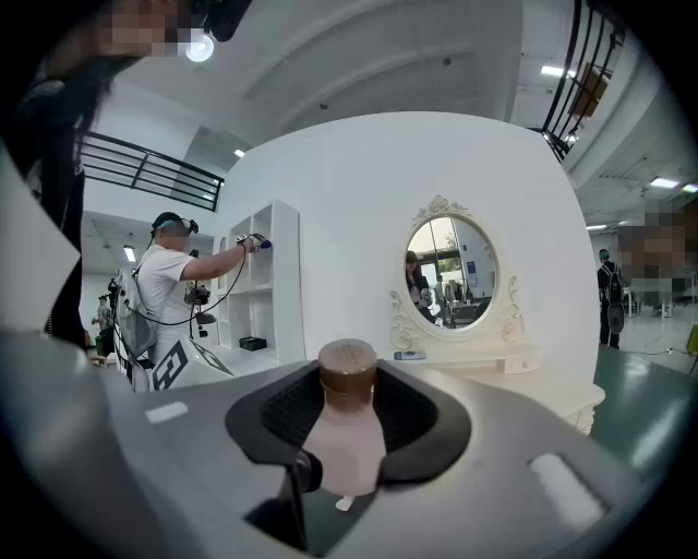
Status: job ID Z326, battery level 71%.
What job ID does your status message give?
The job ID is Z326.
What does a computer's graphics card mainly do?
It processes and produces the images shown on the screen.
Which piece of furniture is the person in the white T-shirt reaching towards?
The white shelf unit
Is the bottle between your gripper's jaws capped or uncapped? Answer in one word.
Capped
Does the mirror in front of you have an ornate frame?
Yes, it does.
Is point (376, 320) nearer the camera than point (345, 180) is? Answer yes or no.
yes
